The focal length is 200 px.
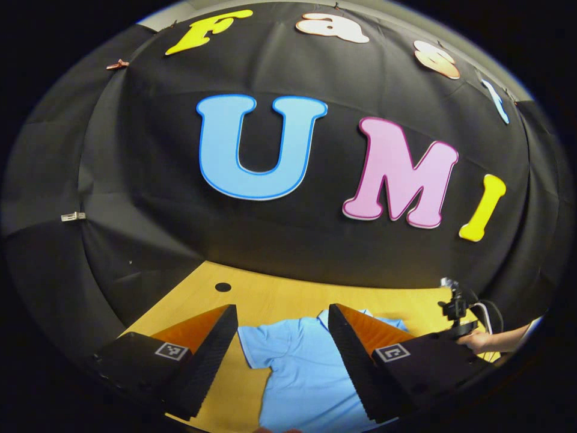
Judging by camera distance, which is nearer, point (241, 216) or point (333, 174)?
point (333, 174)

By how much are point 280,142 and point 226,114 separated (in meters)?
0.163

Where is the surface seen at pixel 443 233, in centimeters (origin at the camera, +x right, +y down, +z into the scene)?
(52.8, 6.3, 49.7)

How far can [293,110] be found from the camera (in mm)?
393

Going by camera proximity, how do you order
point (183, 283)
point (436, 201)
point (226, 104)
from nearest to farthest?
point (226, 104), point (436, 201), point (183, 283)

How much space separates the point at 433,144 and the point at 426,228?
11.54 inches

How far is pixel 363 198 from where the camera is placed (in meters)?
0.469

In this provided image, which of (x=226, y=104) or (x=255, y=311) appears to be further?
(x=255, y=311)

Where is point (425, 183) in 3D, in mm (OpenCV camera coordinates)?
(385, -107, 435)

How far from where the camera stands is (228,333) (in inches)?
4.36

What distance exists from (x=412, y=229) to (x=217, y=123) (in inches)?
25.28

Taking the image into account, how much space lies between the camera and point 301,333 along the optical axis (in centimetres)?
40.3

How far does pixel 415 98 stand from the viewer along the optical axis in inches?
13.83

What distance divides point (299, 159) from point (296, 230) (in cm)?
21.7

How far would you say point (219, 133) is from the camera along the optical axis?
42.2cm

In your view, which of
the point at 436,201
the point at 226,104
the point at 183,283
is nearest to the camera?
the point at 226,104

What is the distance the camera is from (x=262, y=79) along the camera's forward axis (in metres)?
0.367

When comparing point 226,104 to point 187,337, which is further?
point 226,104

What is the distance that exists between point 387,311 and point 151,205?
87.8 centimetres

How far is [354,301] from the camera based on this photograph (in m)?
0.561

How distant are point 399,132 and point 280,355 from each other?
67.2 centimetres

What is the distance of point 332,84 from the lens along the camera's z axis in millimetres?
367

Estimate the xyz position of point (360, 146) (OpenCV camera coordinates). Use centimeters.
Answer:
(17.8, -19.5, 42.0)
